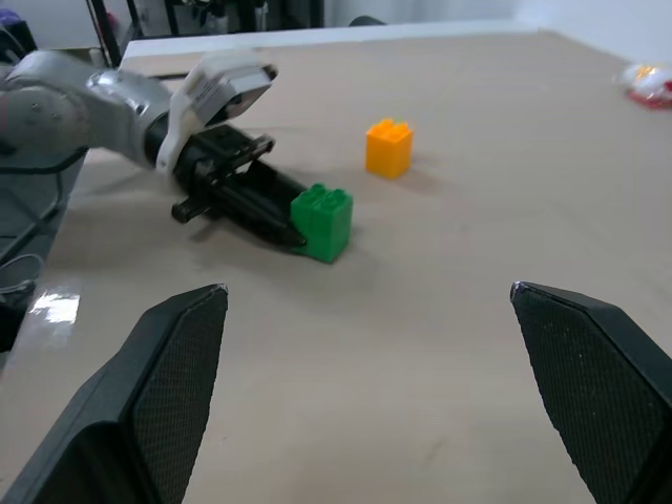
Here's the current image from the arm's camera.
So how far is the yellow-orange cube at (389, 147) from the green cube at (322, 223)?
a. 12.6 centimetres
b. 6.7 centimetres
Answer: a.
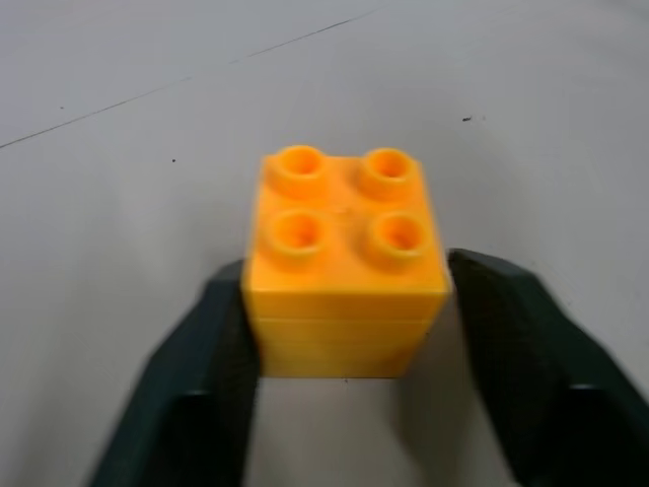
So how far is pixel (284, 222) from the yellow-orange cube at (345, 259)?
a. 2.9 centimetres
b. 1.3 centimetres
Answer: b.
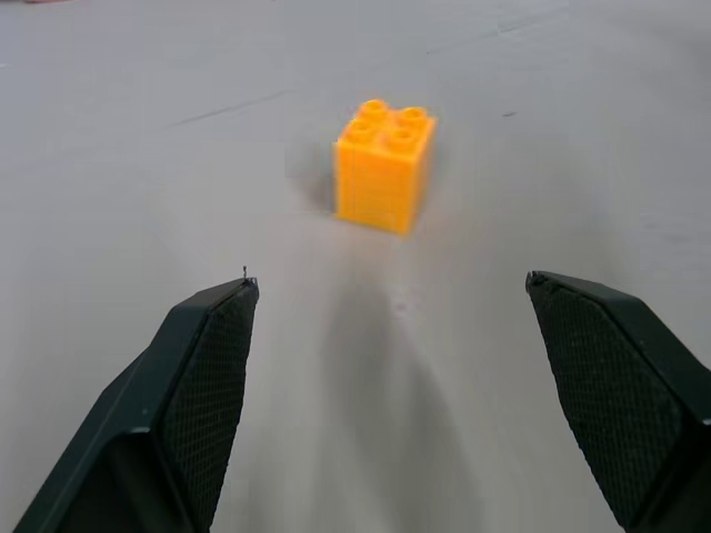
So how far is the yellow-orange cube at (383, 167) from pixel (318, 214)?
a. 17.0 centimetres
b. 4.3 centimetres
c. 8.6 centimetres
d. 33.7 centimetres
Answer: b.
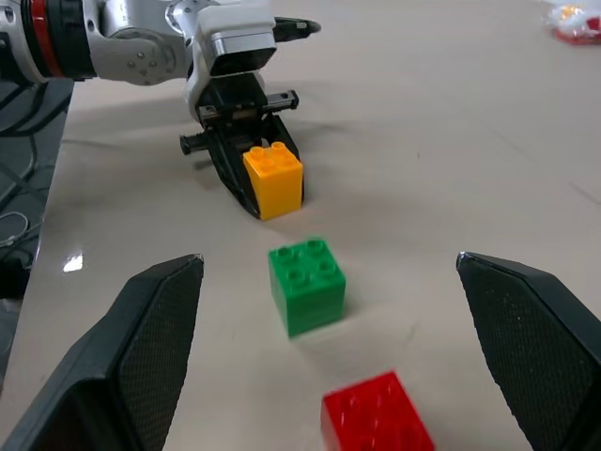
So how far is pixel (235, 178) from pixel (389, 429)?
a. 4.5 centimetres
b. 18.5 centimetres
c. 9.2 centimetres
d. 37.5 centimetres
Answer: b.
